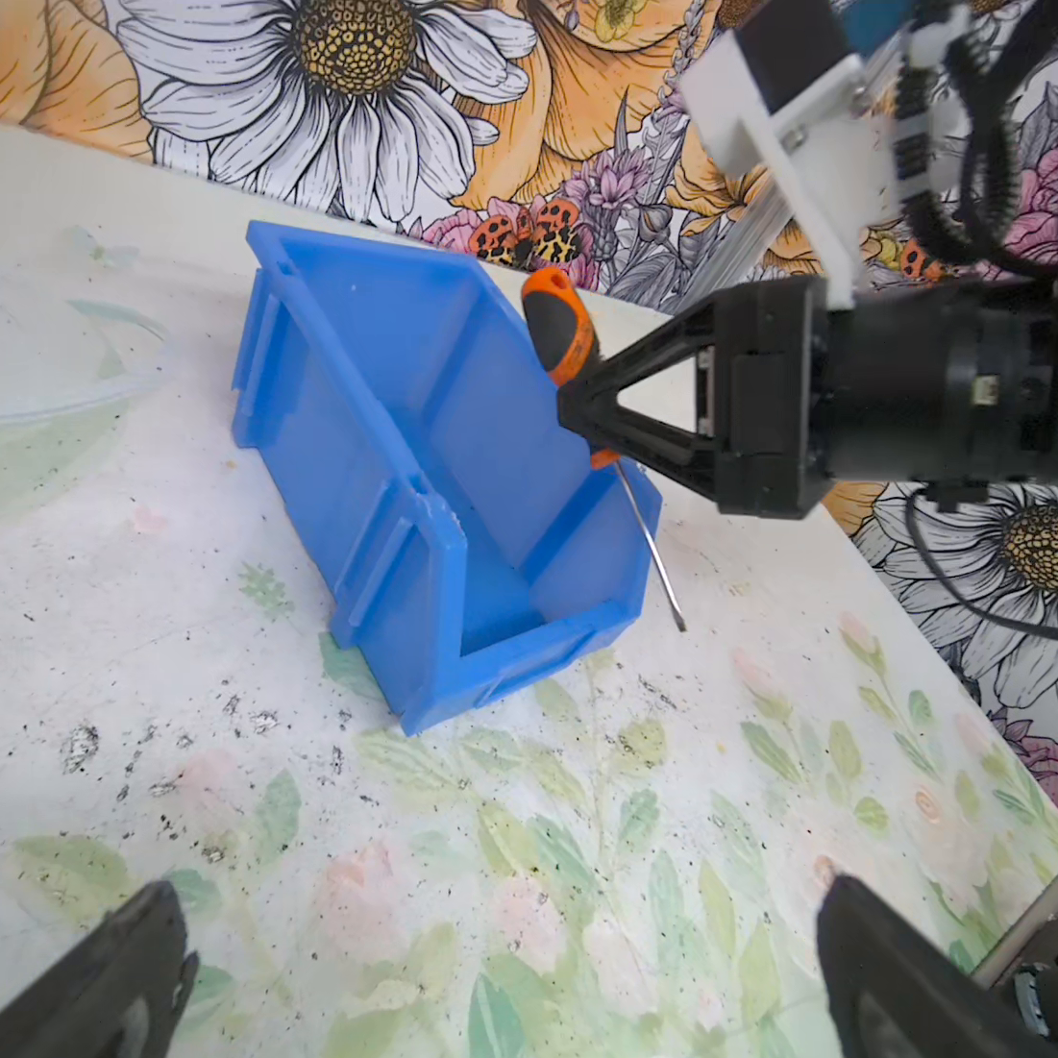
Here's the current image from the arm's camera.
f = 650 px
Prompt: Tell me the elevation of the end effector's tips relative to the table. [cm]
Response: 19.1 cm.

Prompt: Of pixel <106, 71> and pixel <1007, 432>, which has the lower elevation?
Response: Pixel <106, 71>.

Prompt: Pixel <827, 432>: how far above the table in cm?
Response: 22.2 cm.

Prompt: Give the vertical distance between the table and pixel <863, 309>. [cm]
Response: 25.0 cm.

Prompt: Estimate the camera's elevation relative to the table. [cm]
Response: 28.3 cm.

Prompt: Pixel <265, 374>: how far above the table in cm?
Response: 5.8 cm.

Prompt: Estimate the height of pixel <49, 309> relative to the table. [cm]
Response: 0.0 cm.

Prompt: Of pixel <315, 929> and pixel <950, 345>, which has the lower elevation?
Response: Pixel <315, 929>.

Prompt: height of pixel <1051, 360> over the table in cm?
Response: 26.9 cm.

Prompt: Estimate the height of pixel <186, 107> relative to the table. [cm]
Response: 3.3 cm.

